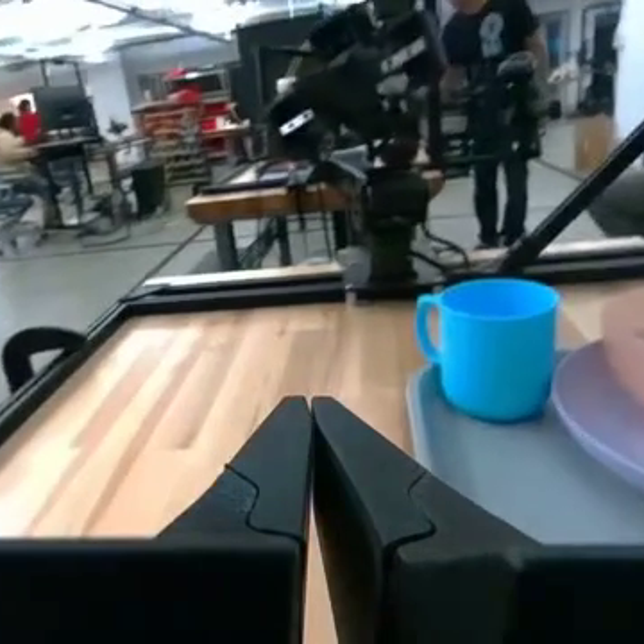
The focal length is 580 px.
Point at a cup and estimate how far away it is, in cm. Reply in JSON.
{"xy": [489, 346], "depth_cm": 41.8}
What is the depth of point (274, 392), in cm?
54.9
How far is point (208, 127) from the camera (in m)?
5.379
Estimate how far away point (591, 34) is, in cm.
432.7
